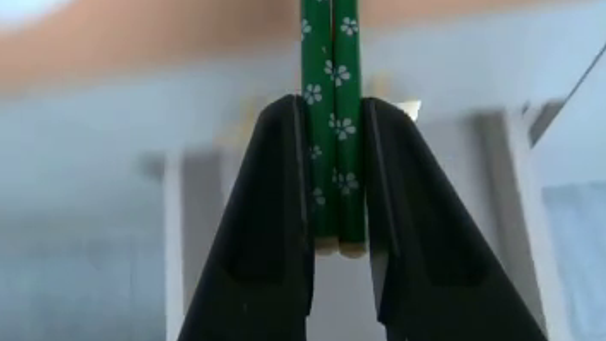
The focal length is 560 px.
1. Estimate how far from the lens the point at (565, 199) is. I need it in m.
0.935 m
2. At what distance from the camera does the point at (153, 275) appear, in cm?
105.3 cm
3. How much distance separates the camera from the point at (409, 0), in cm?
27.3 cm
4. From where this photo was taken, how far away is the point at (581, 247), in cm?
92.0 cm
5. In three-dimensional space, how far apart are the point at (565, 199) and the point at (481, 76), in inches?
25.4 in
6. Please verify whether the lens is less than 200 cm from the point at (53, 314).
Yes
